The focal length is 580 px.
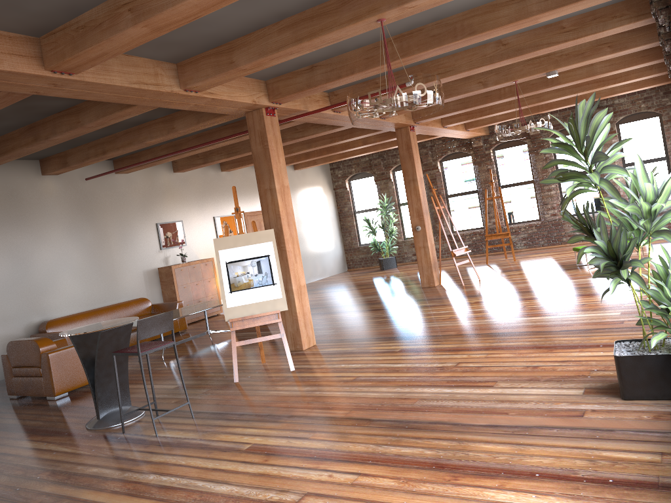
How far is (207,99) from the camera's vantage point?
6.38 meters

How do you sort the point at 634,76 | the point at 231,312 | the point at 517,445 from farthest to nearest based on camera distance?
the point at 634,76, the point at 231,312, the point at 517,445

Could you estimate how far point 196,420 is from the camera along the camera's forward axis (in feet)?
16.8

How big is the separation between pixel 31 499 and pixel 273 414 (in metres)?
1.83

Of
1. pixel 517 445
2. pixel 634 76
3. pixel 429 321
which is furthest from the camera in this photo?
pixel 634 76

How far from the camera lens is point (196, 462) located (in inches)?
163

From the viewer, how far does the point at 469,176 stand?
15599mm

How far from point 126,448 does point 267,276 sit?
2.42 metres

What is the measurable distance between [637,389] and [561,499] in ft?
4.66

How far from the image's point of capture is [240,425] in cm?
478

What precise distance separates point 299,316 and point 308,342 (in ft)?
1.25

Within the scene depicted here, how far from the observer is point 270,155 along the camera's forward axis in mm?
7247

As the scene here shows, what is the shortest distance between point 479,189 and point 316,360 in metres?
9.94

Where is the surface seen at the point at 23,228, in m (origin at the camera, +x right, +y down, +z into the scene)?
(-5.05, 0.07, 9.42)

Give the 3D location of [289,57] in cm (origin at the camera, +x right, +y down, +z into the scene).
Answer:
(-44, -157, 548)

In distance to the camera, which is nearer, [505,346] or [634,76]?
[505,346]

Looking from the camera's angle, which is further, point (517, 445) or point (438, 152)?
point (438, 152)

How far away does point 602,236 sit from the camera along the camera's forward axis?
3857 mm

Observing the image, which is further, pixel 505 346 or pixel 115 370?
pixel 505 346

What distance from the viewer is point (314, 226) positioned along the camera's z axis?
54.0ft

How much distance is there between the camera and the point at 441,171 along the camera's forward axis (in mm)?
15923

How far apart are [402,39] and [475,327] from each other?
3.42 meters

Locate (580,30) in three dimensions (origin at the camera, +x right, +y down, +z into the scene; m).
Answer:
(2.80, -2.21, 6.61)
